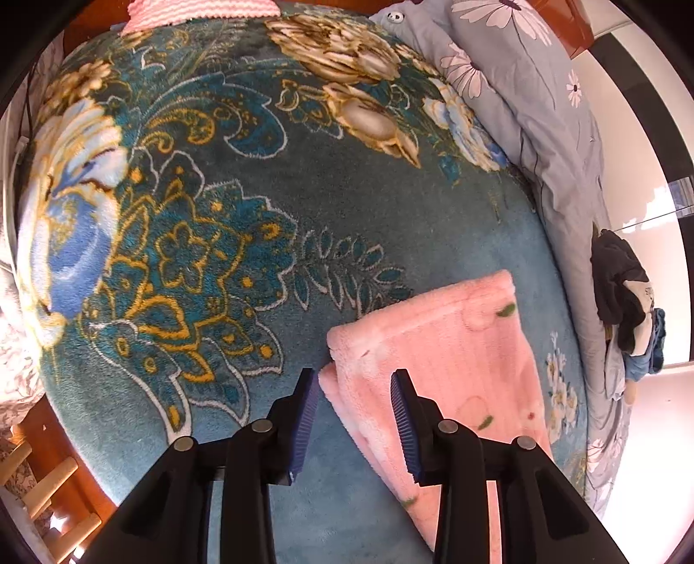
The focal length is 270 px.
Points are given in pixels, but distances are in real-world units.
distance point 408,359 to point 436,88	440 mm
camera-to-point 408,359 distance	172 mm
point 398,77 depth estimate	286 mm
